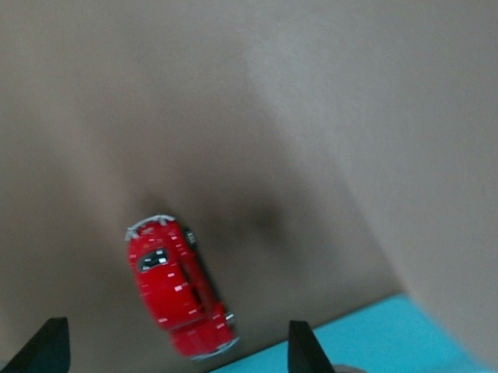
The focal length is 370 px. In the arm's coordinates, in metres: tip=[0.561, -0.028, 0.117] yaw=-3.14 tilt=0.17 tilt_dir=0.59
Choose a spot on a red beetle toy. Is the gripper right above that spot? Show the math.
Red beetle toy: pixel (178, 288)
Spot straight below the gripper: (212, 243)
Error right in the picture: about -0.018 m
Error up in the picture: about -0.019 m
Picture right, in the arm's axes = (cos(yaw), sin(yaw)) = (cos(-3.14), sin(-3.14)) = (-1.000, -0.002)
Picture up, in the arm's axes = (-sin(yaw), cos(yaw)) = (0.002, -1.000)
Move = error right * picture right + error up * picture up = -0.018 * (-1.000, -0.002) + (-0.019) * (0.002, -1.000) = (0.018, 0.019) m
Goal = tip + move = (0.561, -0.028) + (0.018, 0.019) = (0.579, -0.009) m
Distance to move = sqrt(0.018^2 + 0.019^2) = 0.026 m
Lined up (within 0.02 m)? 0.026 >= 0.02, so no
